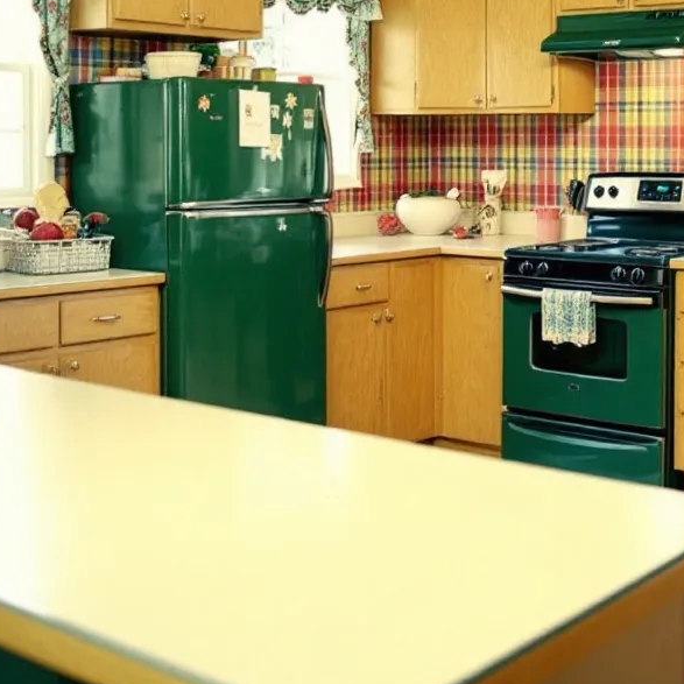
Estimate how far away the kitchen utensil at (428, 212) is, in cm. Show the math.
Edges: (394, 211), (462, 213)
Physical size ≈ 30.3 cm
Size in pixels = √((462 - 394)² + (213 - 211)²) = 68 px
Focal length ≈ 1260 px
Distance = focal length · physical size / size in pixels = 1260 · 30.3 / 68 = 561.4 cm
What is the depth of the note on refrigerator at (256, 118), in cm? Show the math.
Edges: (254, 89), (254, 148)
Physical size ≈ 20.4 cm
Size in pixels = 148 - 89 = 59 px
Distance = focal length · physical size / size in pixels = 1260 · 20.4 / 59 = 435.7 cm
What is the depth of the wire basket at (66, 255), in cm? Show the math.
Edges: (6, 258), (111, 253)
Physical size ≈ 33.6 cm
Size in pixels = √((111 - 6)² + (258 - 253)²) = 105 px
Distance = focal length · physical size / size in pixels = 1260 · 33.6 / 105 = 403.2 cm
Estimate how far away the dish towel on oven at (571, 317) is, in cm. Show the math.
Edges: (568, 289), (568, 344)
Physical size ≈ 20.3 cm
Size in pixels = 344 - 289 = 55 px
Distance = focal length · physical size / size in pixels = 1260 · 20.3 / 55 = 465.1 cm
